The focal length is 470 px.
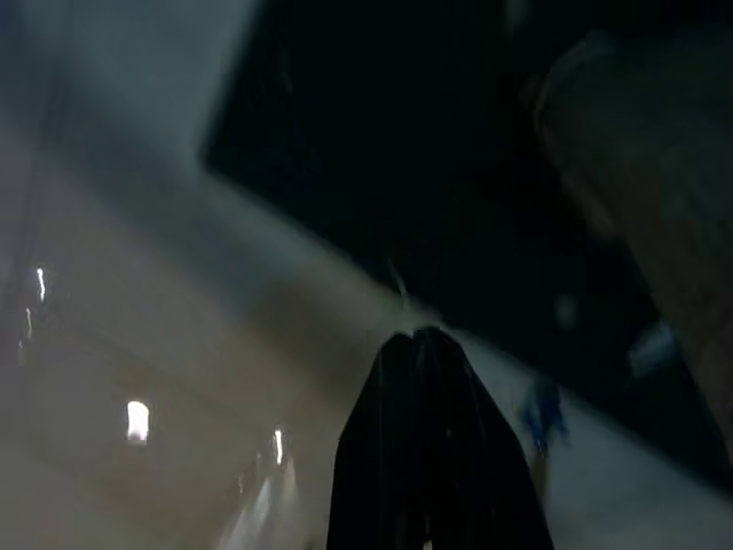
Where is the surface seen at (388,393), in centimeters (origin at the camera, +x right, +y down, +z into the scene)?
(0.3, 2.2, 8.5)

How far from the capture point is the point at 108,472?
862mm

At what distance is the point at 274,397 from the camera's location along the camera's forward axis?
83.6 centimetres

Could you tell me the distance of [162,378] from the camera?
82.4 cm

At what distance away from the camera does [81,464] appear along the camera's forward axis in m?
0.857

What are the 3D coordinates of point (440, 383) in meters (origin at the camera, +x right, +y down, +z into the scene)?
(0.013, 0.020, 0.087)

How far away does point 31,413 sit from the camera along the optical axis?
0.830m

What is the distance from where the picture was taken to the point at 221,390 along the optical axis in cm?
83.1

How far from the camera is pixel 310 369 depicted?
0.815 m

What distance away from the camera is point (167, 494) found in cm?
87.8

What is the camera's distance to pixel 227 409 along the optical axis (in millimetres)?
839
